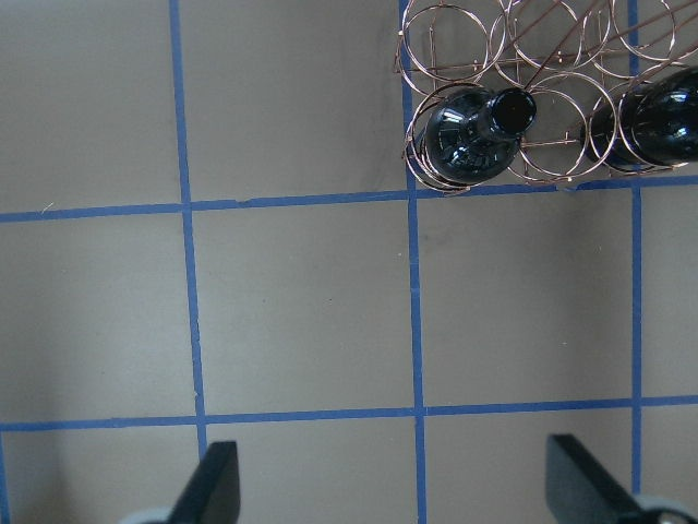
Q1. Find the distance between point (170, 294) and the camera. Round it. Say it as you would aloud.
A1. twenty-two inches

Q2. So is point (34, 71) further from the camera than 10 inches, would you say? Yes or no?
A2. yes

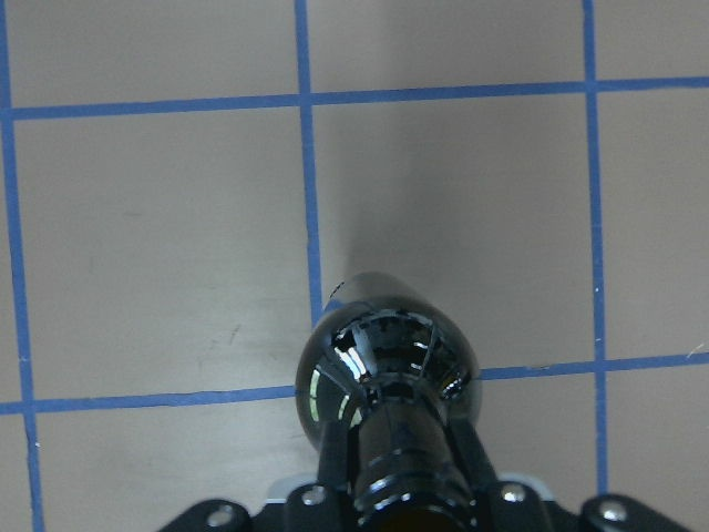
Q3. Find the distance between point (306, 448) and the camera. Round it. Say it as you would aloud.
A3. seventeen inches

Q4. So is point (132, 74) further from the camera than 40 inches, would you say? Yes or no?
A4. no

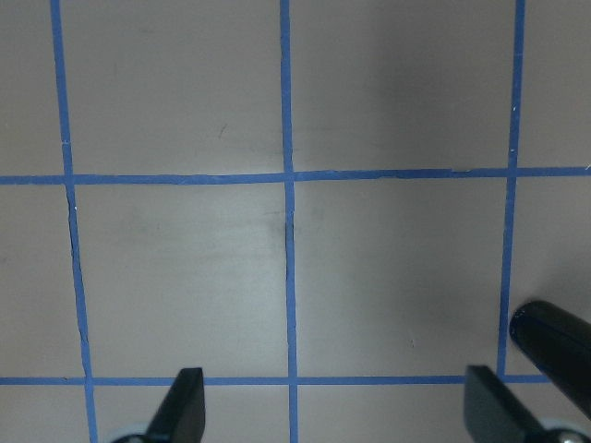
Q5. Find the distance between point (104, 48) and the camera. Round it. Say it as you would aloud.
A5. eighteen inches

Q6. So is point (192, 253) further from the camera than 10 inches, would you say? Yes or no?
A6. yes

